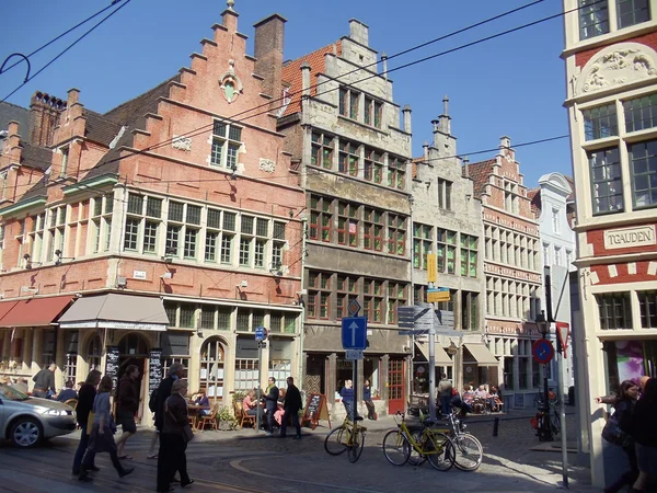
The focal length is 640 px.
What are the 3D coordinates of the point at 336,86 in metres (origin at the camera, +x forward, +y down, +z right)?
(27.41, -6.87, 0.35)

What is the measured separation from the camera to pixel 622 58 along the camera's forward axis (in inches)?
479

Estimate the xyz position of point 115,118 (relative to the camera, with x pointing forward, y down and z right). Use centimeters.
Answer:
(2748, -548, -915)

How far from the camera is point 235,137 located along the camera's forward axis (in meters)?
23.7

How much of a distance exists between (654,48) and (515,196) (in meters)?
26.7

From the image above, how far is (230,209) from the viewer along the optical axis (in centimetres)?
2288

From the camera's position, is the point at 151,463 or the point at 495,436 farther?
the point at 495,436

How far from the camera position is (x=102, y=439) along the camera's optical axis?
10094 millimetres

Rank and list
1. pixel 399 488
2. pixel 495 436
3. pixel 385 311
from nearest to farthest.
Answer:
pixel 399 488, pixel 495 436, pixel 385 311

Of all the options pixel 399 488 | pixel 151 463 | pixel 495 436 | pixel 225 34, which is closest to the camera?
pixel 399 488

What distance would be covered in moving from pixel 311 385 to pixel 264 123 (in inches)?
409

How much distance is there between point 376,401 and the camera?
2736cm

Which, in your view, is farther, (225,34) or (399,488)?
(225,34)

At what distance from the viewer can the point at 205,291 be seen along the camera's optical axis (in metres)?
21.7

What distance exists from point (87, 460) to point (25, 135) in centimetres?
3200

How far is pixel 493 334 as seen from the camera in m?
34.7

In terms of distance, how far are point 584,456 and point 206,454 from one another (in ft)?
26.9

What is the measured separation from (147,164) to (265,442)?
9599 mm

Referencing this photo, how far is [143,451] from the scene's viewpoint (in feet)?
47.1

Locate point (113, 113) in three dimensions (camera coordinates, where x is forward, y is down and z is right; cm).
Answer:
(2844, -591, -956)

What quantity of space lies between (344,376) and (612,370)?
16077 millimetres

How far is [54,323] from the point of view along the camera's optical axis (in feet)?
65.9

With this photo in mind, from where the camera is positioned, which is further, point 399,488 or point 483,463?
point 483,463
